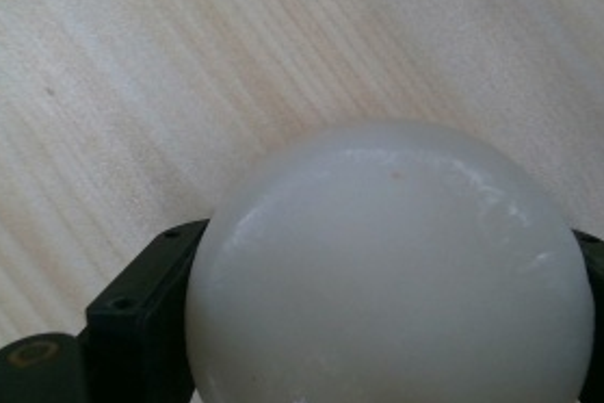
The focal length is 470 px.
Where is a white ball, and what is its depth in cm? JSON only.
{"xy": [392, 310], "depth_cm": 6.8}
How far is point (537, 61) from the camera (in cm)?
9.9
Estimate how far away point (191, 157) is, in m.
0.102
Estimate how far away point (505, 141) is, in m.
0.101
